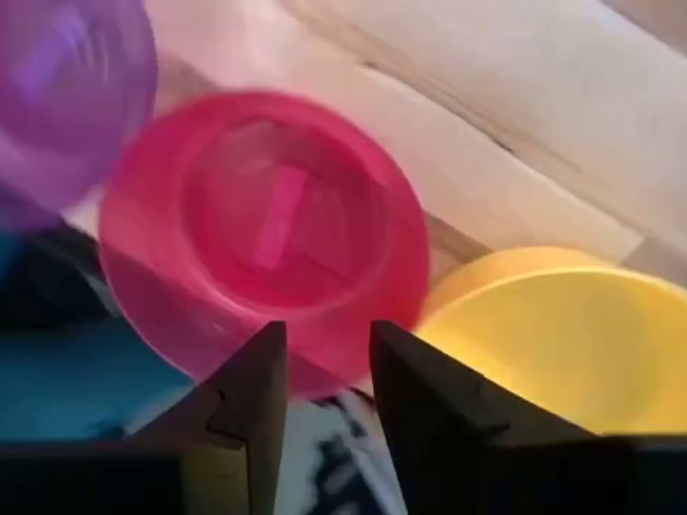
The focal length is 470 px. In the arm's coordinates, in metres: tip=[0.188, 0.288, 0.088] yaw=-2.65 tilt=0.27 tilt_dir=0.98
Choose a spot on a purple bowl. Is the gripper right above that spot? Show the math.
Purple bowl: pixel (3, 100)
Where the gripper would land: (374, 197)
Error right in the picture ≈ -0.166 m
Error up in the picture ≈ 0.035 m
Picture right, in the arm's axes = (cos(yaw), sin(yaw)) = (cos(-2.65), sin(-2.65)) = (-0.882, -0.472)
Picture up, in the arm's axes = (-sin(yaw), cos(yaw)) = (0.472, -0.882)
Move = error right × picture right + error up × picture up = -0.166 × (-0.882, -0.472) + 0.035 × (0.472, -0.882) = (0.163, 0.047) m
Target = tip + move = (0.188, 0.288) + (0.163, 0.047) = (0.351, 0.335) m
Distance to move = √(0.163² + 0.047²) = 0.170 m
Lined up (within 0.02 m)? 0.170 ≥ 0.02, so no
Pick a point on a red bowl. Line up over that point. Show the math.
Red bowl: pixel (261, 231)
Where the gripper would land: (374, 197)
Error right in the picture ≈ -0.048 m
Error up in the picture ≈ -0.017 m
Picture right, in the arm's axes = (cos(yaw), sin(yaw)) = (cos(-2.65), sin(-2.65)) = (-0.882, -0.472)
Picture up, in the arm's axes = (-sin(yaw), cos(yaw)) = (0.472, -0.882)
Move = error right × picture right + error up × picture up = -0.048 × (-0.882, -0.472) + (-0.017) × (0.472, -0.882) = (0.034, 0.038) m
Target = tip + move = (0.188, 0.288) + (0.034, 0.038) = (0.222, 0.326) m
Distance to move = √(0.034² + 0.038²) = 0.051 m
Lined up before the move (within 0.02 m)? 0.051 ≥ 0.02, so no
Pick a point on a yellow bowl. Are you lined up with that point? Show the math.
Yellow bowl: pixel (583, 344)
Where the gripper would land: (374, 197)
Error right in the picture ≈ 0.095 m
Error up in the picture ≈ -0.055 m
Picture right, in the arm's axes = (cos(yaw), sin(yaw)) = (cos(-2.65), sin(-2.65)) = (-0.882, -0.472)
Picture up, in the arm's axes = (-sin(yaw), cos(yaw)) = (0.472, -0.882)
Move = error right × picture right + error up × picture up = 0.095 × (-0.882, -0.472) + (-0.055) × (0.472, -0.882) = (-0.110, 0.004) m
Target = tip + move = (0.188, 0.288) + (-0.110, 0.004) = (0.078, 0.292) m
Distance to move = √((-0.110)² + 0.004²) = 0.110 m
Lined up (within 0.02 m)? 0.110 ≥ 0.02, so no
